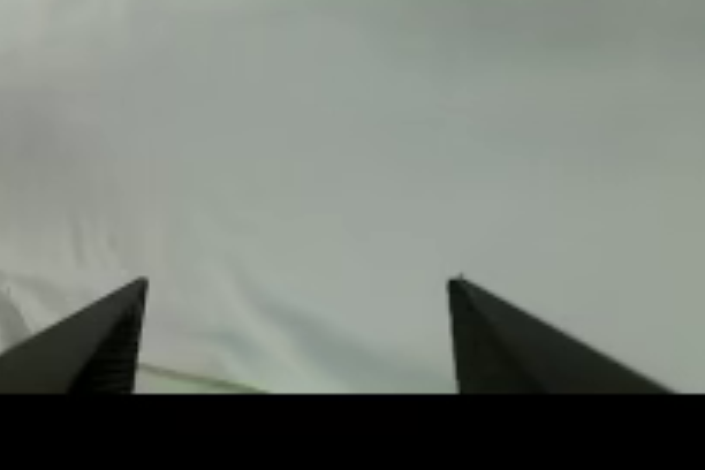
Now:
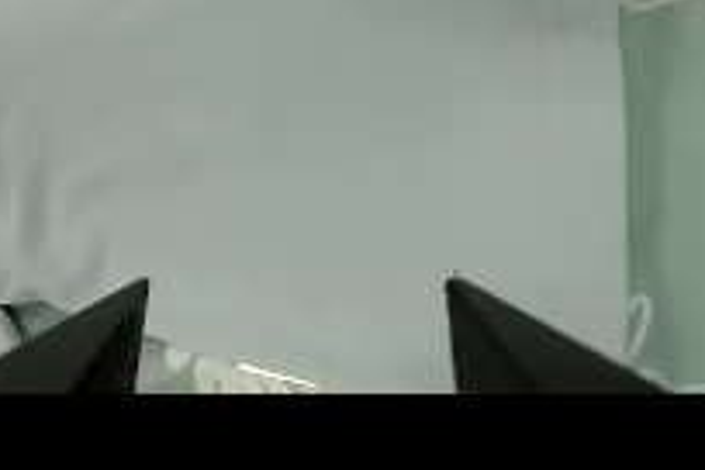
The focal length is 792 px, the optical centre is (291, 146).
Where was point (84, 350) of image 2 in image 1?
on the gripper
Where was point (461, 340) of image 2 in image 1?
on the gripper
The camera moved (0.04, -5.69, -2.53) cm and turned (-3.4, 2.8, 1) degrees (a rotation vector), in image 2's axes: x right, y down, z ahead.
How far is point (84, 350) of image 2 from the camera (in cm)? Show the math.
Match in image 1: it moves with the camera, so can't triangulate
Depth by eye ≈ 15.0 cm
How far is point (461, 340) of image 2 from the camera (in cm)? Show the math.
Match in image 1: it moves with the camera, so can't triangulate
Depth by eye ≈ 18.4 cm
